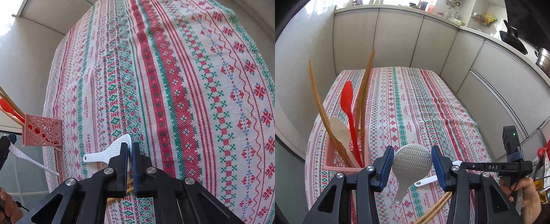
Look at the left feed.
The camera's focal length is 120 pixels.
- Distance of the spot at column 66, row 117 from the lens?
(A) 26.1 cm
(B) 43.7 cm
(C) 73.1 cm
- (A)
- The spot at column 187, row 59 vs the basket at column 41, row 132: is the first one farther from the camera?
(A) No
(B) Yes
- (A)
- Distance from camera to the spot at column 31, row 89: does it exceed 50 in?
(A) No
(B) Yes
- (A)
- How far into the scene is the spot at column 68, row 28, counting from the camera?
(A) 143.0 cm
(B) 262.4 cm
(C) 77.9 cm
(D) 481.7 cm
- (C)
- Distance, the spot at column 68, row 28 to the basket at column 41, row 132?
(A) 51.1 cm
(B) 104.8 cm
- (B)
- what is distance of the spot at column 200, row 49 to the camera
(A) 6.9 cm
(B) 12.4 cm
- (B)
